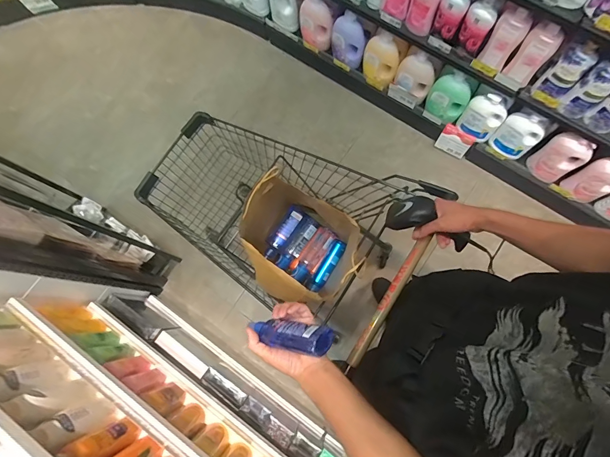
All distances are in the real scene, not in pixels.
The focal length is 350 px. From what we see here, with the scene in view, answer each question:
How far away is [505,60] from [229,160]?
1.114 metres

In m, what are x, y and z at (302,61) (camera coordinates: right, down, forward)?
(-0.015, -0.988, 2.079)

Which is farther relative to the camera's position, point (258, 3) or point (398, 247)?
point (258, 3)

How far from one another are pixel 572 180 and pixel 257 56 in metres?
1.808

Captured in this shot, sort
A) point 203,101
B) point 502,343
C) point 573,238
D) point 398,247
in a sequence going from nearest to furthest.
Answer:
point 502,343
point 573,238
point 398,247
point 203,101

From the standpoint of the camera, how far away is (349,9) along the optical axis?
161.3 centimetres

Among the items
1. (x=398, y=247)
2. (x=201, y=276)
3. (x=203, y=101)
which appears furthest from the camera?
(x=203, y=101)

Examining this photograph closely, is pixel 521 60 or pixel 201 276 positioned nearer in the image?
pixel 521 60

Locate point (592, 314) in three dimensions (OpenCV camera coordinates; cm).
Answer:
(26.6, 7.9, 31.6)

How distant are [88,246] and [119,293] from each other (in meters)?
0.292

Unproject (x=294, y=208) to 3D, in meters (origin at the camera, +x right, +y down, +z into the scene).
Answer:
(-0.031, -0.059, 1.037)

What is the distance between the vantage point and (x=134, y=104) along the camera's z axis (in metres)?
2.194

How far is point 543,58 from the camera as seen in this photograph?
1.219 meters

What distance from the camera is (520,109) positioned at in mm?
1479

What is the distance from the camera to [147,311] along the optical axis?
5.025 feet

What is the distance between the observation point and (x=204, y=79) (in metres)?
2.161

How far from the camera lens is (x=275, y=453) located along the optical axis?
1139 mm

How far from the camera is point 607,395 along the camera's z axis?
0.243m

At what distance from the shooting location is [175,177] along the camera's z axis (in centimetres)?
121.8

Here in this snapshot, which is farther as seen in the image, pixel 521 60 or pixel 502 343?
pixel 521 60

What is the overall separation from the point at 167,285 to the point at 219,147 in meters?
0.971

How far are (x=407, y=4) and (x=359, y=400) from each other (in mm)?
1446

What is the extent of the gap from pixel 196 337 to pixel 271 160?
2.970 ft
